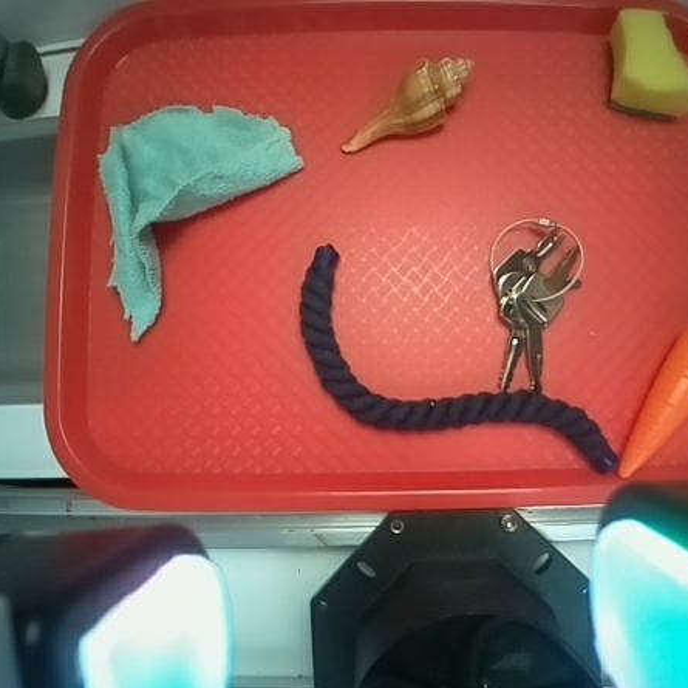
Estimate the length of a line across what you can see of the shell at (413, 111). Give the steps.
Actual size ≈ 2.8 cm
Opposite edges: (395, 95), (433, 129)
Apparent size = √((433 − 395)² + (129 − 95)²) = 51 px
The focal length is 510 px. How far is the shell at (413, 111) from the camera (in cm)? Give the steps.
Depth = focal length × actual size / apparent size = 510 × 2.8 / 51 = 28.0 cm
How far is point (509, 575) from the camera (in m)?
0.251
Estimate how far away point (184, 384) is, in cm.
28.5
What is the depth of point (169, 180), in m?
0.287
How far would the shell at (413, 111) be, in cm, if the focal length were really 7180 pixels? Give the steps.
Depth = focal length × actual size / apparent size = 7180 × 2.8 / 51 = 394.2 cm
